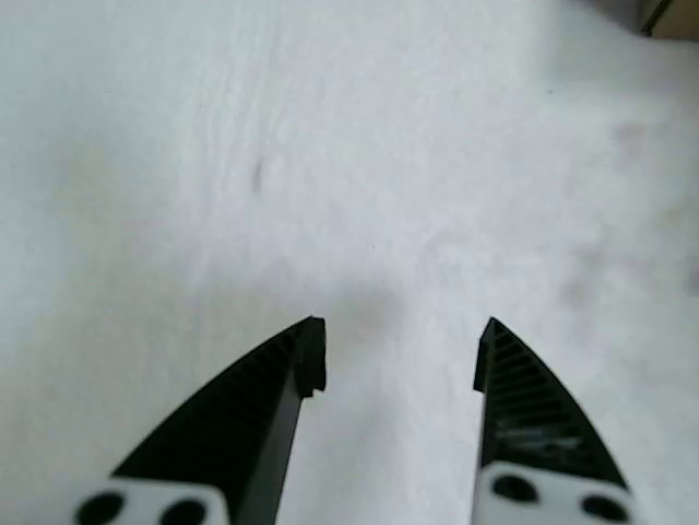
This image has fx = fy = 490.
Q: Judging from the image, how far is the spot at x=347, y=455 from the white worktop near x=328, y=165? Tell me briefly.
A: ~95 mm
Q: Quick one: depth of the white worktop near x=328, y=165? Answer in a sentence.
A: It's about 171 mm away.
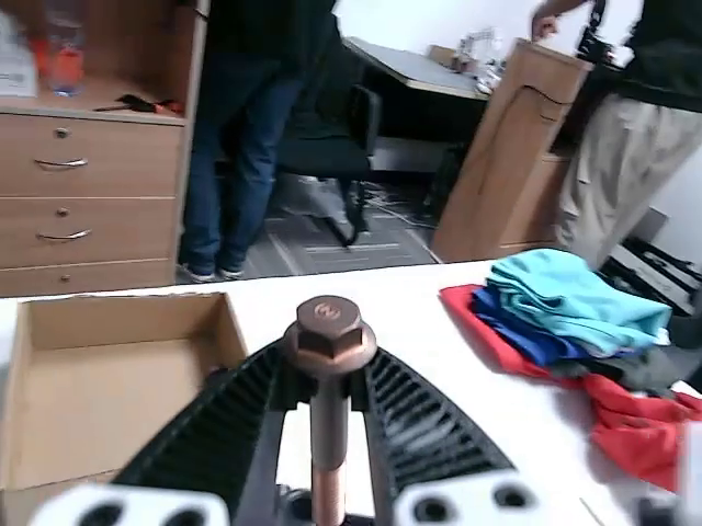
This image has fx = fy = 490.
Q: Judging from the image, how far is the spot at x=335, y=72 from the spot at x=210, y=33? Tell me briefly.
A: ~872 mm
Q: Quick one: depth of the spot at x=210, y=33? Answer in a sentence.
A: It's about 1204 mm away.
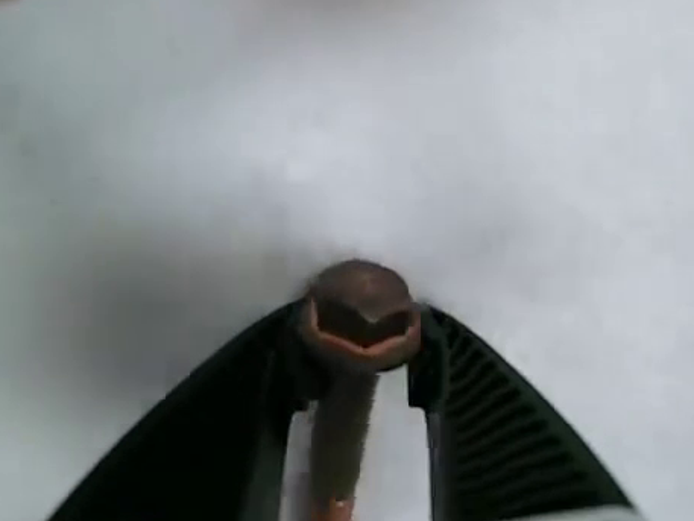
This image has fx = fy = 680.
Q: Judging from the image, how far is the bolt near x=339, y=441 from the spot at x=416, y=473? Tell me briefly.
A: ~29 mm
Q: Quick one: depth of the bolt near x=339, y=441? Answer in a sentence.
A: It's about 126 mm away.
